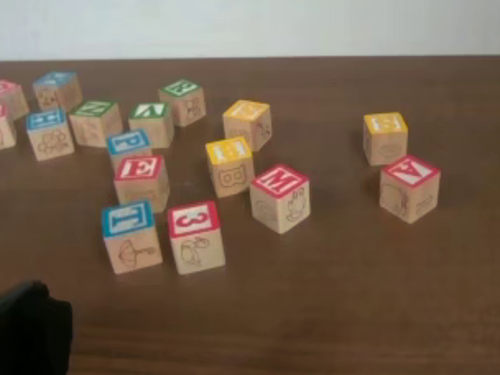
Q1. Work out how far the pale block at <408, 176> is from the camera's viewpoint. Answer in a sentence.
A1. Looking through the camera, the pale block at <408, 176> is about 36.5 centimeters away.

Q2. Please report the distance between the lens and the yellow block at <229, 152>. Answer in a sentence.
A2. Measured from the camera, the yellow block at <229, 152> is 39.9 centimeters away.

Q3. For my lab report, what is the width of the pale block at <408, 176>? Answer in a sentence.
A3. A grasp on the pale block at <408, 176> requires a jaw opening of about 4.1 centimeters.

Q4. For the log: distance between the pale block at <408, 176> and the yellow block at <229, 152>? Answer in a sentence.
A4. From the pale block at <408, 176> to the yellow block at <229, 152> it is 13.3 centimeters.

